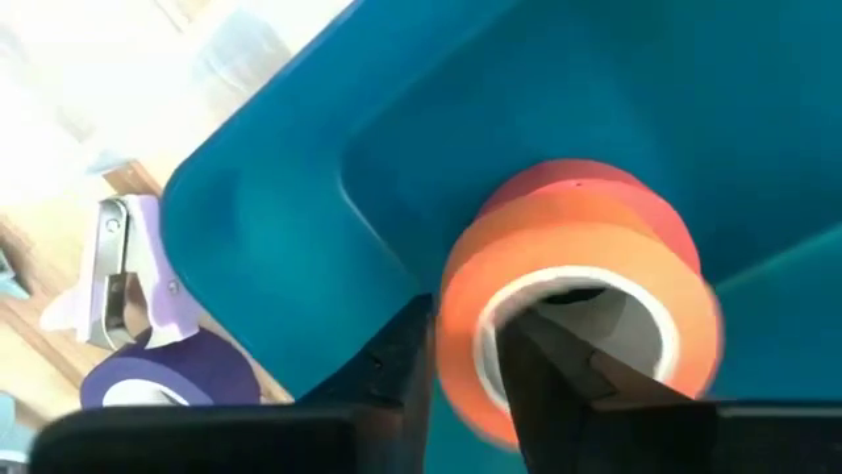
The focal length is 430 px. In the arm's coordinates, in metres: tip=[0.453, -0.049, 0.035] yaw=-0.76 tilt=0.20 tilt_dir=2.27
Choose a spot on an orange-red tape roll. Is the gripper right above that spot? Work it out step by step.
Orange-red tape roll: pixel (578, 285)
Where the gripper would land: (470, 308)
Error right in the picture ≈ 0.023 m
Error up in the picture ≈ 0.016 m
Picture right, in the arm's axes = (cos(yaw), sin(yaw)) = (cos(-0.76), sin(-0.76)) = (0.725, -0.689)
Picture up, in the arm's axes = (-sin(yaw), cos(yaw)) = (0.689, 0.725)
Move = error right · picture right + error up · picture up = 0.023 · (0.725, -0.689) + 0.016 · (0.689, 0.725) = (0.028, -0.004) m
New position = tip + move = (0.453, -0.049) + (0.028, -0.004) = (0.481, -0.053) m
Length of the move = √(0.028² + (-0.004)²) = 0.028 m
Lined up (within 0.02 m)? 0.028 ≥ 0.02, so no
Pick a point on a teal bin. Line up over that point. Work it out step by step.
Teal bin: pixel (303, 171)
Where the gripper would land: (470, 308)
Error right in the picture ≈ -0.052 m
Error up in the picture ≈ 0.030 m
Picture right, in the arm's axes = (cos(yaw), sin(yaw)) = (cos(-0.76), sin(-0.76)) = (0.725, -0.689)
Picture up, in the arm's axes = (-sin(yaw), cos(yaw)) = (0.689, 0.725)
Move = error right · picture right + error up · picture up = -0.052 · (0.725, -0.689) + 0.030 · (0.689, 0.725) = (-0.017, 0.058) m
New position = tip + move = (0.453, -0.049) + (-0.017, 0.058) = (0.436, 0.009) m
Length of the move = √((-0.017)² + 0.058²) = 0.060 m
Lined up to begin with (within 0.02 m)? 0.060 ≥ 0.02, so no
